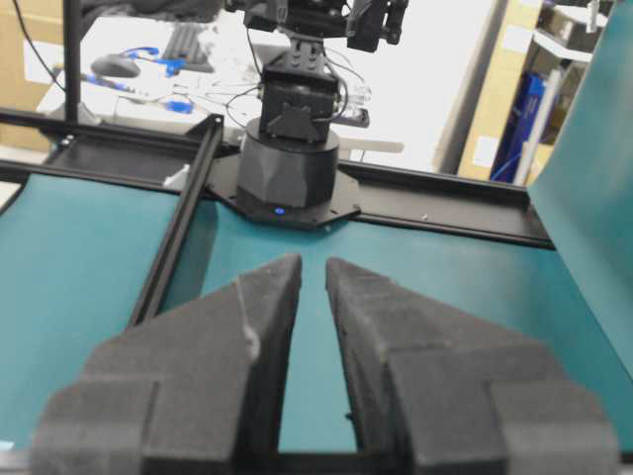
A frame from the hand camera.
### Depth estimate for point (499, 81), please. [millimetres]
It's roughly 2126 mm from the lens.

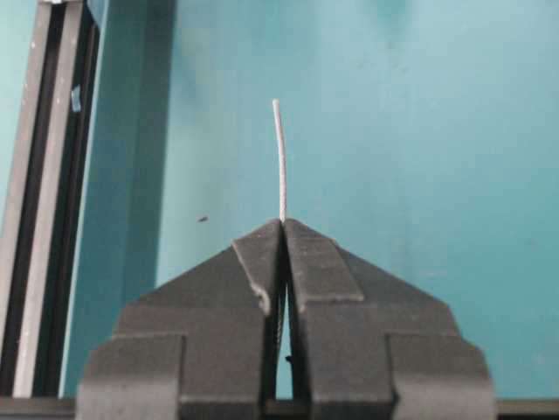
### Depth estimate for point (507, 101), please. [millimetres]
It's roughly 250 mm from the lens.

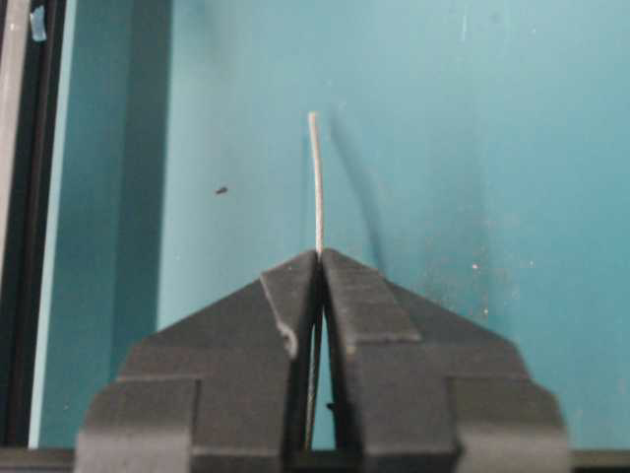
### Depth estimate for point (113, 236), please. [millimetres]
It's roughly 199 mm from the lens.

